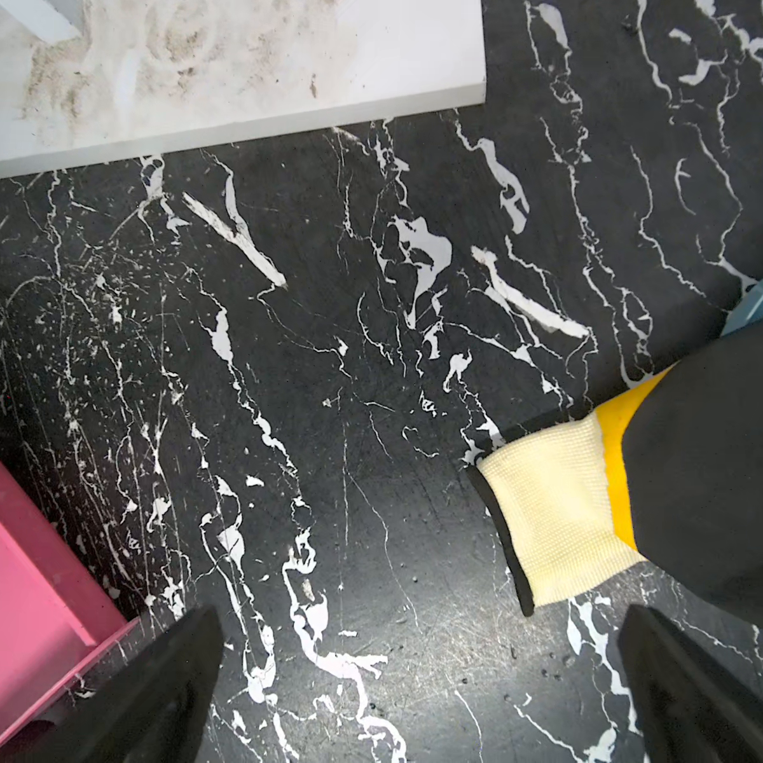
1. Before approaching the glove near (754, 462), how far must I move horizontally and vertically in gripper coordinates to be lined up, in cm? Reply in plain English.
To line the gripper up with the glove near (754, 462) in its own frame, it should move 14.1 cm to the right and 2.1 cm down.
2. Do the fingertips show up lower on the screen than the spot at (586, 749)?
No.
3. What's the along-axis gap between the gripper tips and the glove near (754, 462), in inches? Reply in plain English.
Moving straight along its axis, the tool tip reaches the level of the glove near (754, 462) after 3.5 in.
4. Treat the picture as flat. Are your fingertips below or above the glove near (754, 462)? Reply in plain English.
In the picture, the fingertips are below the glove near (754, 462).
